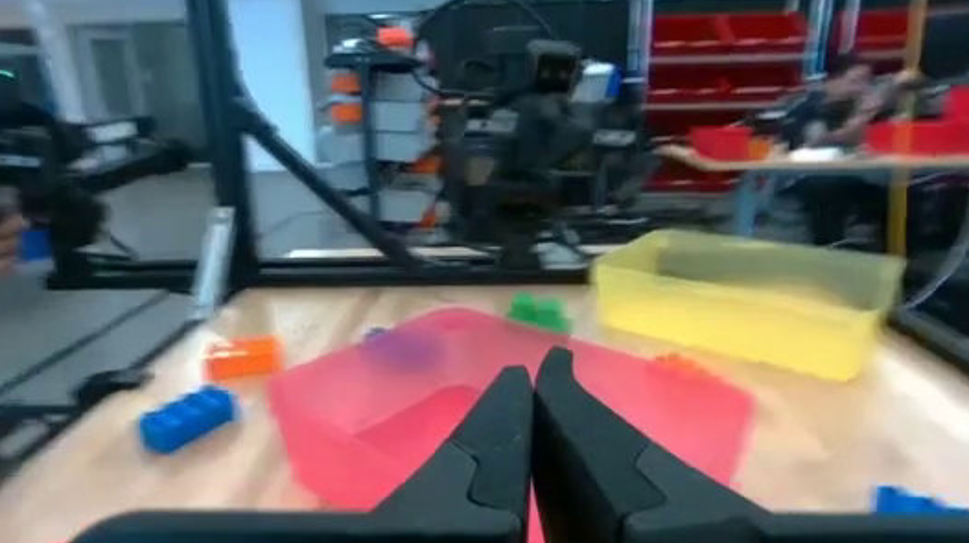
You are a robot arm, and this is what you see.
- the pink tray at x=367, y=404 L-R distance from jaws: Left 0.086m
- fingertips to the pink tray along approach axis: 0.291m
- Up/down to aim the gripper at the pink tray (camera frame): Down
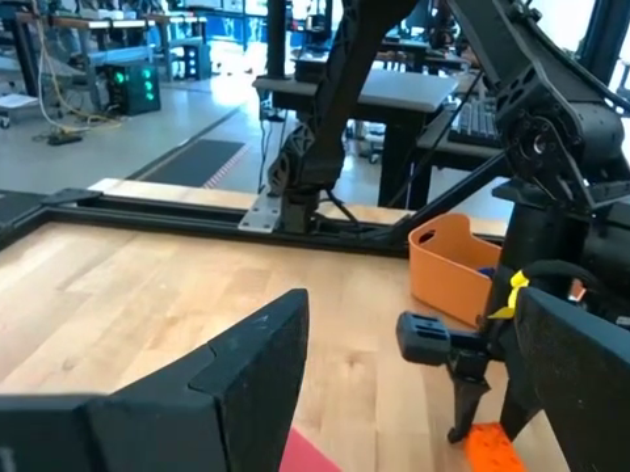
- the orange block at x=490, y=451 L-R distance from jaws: Right 0.084m
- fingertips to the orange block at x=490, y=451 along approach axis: 0.159m
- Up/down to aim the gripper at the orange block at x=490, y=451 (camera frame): Down
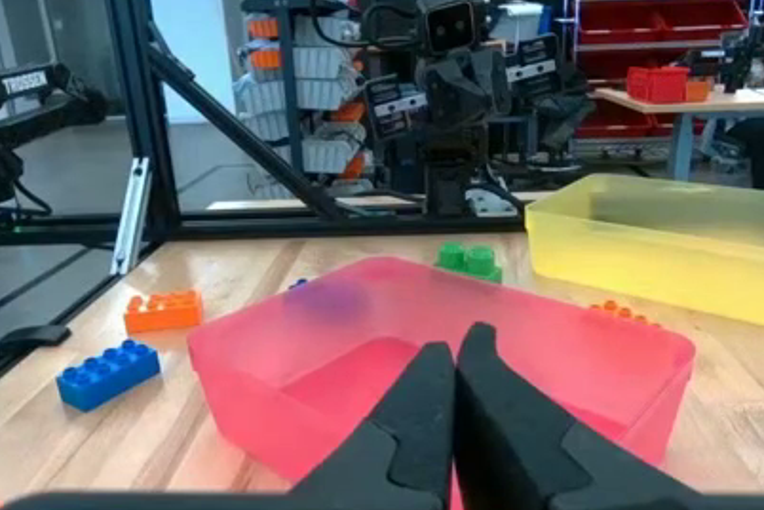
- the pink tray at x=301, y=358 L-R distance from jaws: Left 0.075m
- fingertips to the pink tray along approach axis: 0.303m
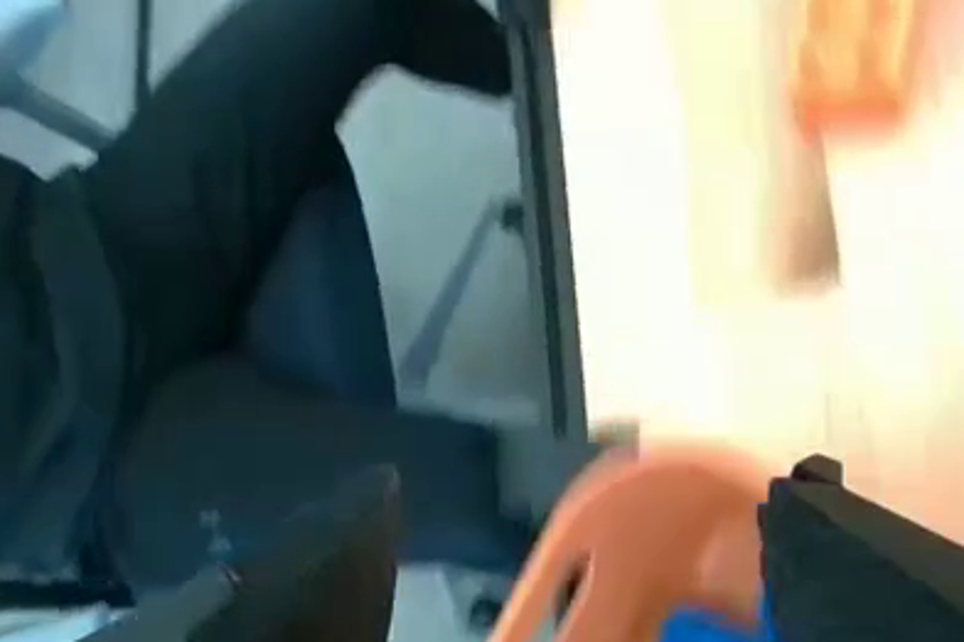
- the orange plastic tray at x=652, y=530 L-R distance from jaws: Right 0.036m
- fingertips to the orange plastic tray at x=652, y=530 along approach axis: 0.109m
